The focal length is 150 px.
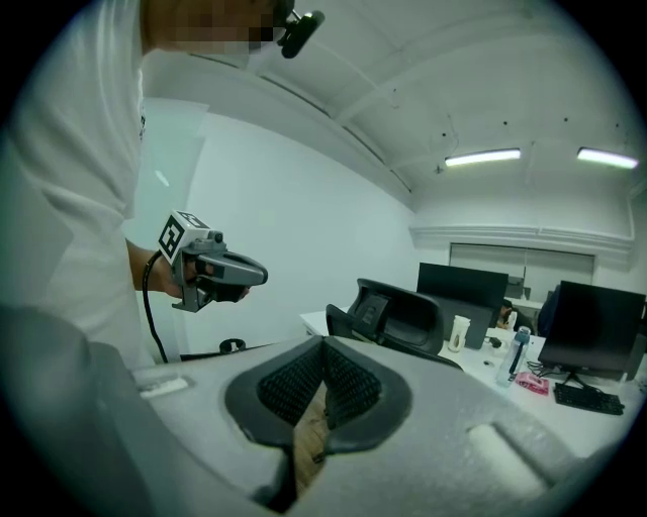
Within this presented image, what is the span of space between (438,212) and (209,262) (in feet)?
15.880

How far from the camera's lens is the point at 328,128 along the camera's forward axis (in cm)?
230.3

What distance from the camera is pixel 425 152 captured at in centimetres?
256.9

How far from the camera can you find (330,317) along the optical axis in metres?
0.645

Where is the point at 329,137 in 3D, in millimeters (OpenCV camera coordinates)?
(71, -2173, 2325)

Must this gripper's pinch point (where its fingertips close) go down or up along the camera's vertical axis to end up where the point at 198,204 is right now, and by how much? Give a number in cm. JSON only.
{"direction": "up", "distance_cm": 59.3}

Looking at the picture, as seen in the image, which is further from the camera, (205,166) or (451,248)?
(451,248)

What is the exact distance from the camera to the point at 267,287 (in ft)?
5.591

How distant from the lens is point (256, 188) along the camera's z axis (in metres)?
1.570

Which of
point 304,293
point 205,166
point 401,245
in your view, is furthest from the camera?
point 401,245

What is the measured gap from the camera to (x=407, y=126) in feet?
7.186

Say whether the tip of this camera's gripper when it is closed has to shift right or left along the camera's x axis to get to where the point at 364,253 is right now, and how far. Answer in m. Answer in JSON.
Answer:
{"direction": "right", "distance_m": 0.714}

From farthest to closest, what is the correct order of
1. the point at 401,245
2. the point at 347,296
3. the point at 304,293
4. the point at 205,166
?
the point at 401,245, the point at 347,296, the point at 304,293, the point at 205,166

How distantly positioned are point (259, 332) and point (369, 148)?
13.178 ft

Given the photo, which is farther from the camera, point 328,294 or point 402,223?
point 402,223

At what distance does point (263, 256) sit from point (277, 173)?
1.050 m

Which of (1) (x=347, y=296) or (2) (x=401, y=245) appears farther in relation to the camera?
(2) (x=401, y=245)

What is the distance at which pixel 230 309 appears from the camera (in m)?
1.460

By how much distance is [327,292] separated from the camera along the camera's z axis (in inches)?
87.61

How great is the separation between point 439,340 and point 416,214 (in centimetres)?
469.8

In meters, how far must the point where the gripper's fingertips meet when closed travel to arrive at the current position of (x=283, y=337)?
2.065

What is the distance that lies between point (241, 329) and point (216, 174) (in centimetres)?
173.4

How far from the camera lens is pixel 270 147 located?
1613mm

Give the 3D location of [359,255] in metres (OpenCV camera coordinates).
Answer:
(0.596, -0.040, 2.608)

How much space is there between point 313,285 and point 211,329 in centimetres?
136.2

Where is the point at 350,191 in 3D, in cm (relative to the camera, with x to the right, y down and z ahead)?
(42.8, -114.2, 245.2)

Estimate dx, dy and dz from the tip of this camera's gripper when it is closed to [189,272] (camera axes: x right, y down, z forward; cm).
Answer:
(-21.8, -3.0, 9.7)
